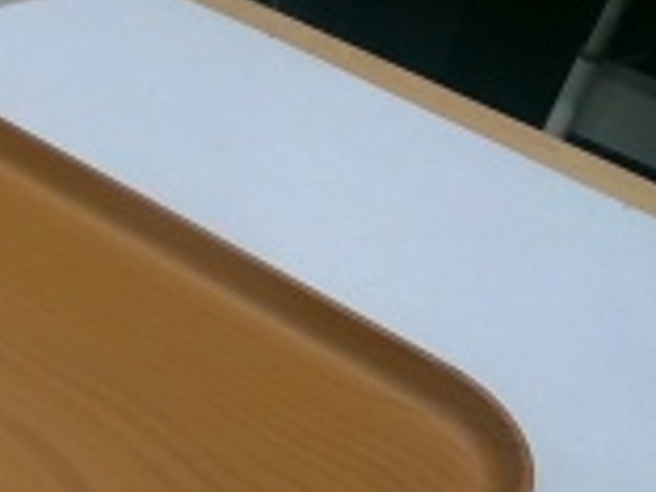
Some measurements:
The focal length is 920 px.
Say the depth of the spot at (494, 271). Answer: 356mm.
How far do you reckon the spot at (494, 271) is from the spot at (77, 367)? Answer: 179mm.
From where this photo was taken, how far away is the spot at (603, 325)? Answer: 347mm.
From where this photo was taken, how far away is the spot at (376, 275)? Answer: 328mm.
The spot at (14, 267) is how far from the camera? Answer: 258mm.
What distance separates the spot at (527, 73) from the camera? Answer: 1816mm.
